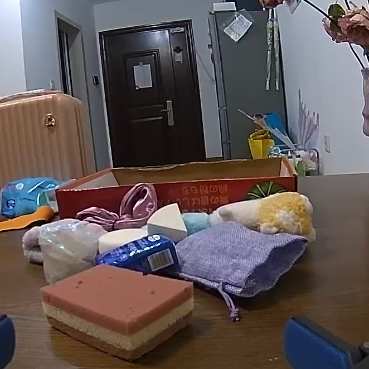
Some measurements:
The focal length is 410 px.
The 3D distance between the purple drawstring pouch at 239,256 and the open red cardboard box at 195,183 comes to 7.7 inches.
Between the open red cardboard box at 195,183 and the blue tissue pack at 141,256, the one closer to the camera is the blue tissue pack.
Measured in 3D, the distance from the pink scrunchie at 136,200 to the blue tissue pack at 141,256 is 5.9 inches.
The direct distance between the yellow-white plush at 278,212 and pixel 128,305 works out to 7.8 inches.
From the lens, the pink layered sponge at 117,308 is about 10.3 inches away.
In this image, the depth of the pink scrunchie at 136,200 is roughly 20.2 inches.
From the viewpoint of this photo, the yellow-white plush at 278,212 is 15.9 inches away.
